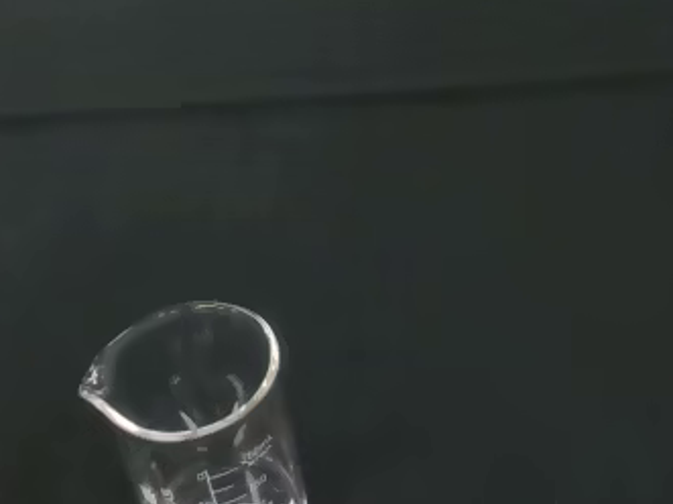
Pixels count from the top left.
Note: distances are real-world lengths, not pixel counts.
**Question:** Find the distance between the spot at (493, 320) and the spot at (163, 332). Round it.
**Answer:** about 0.18 meters

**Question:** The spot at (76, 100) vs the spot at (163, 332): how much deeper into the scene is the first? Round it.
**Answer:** about 0.27 meters

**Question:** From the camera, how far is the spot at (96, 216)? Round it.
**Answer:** about 0.68 meters

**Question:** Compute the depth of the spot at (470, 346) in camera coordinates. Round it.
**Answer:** about 0.58 meters

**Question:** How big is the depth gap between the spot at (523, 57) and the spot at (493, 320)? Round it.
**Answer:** about 0.15 meters

